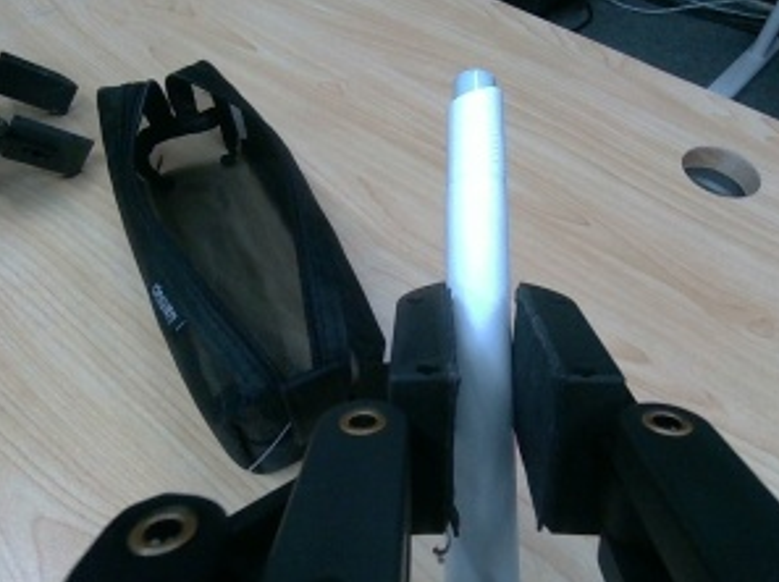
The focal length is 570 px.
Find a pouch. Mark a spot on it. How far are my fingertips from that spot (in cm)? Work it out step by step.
Where the fingertips would meet: at (469, 342), depth ≈ 11.2 cm
Pouch: at (268, 326), depth ≈ 27.1 cm
Ahead = object depth − fingertip depth = 27.1 − 11.2 = 15.9 cm
Right of the fingertips ≈ -8.3 cm
Down from the fingertips ≈ 0.2 cm
Total distance = √(ahead² + right² + down²) = √(15.9² + (-8.3)² + 0.2²) = 17.9 cm
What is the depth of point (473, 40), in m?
0.44
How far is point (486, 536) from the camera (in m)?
0.09
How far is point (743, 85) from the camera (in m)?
1.51
